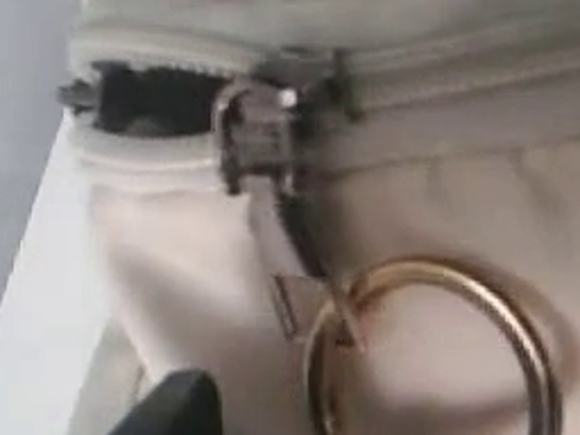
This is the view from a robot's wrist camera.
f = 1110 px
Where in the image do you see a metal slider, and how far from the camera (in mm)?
252,123, 118 mm
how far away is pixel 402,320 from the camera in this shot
122 mm
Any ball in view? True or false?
False
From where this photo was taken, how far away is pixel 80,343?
485 mm
